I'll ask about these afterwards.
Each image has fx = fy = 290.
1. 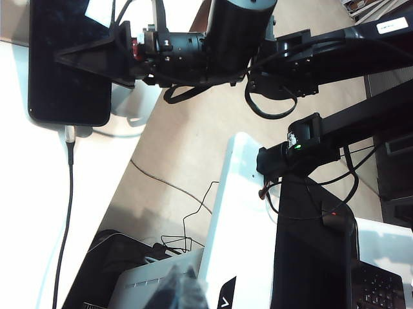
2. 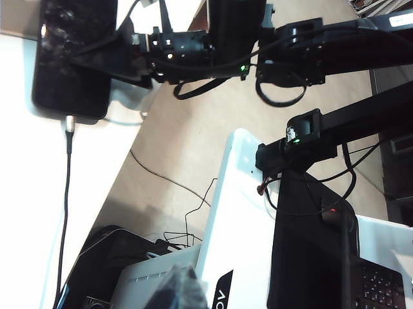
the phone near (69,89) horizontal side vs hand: left
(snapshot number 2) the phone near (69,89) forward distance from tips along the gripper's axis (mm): 262
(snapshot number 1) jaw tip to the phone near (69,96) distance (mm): 288
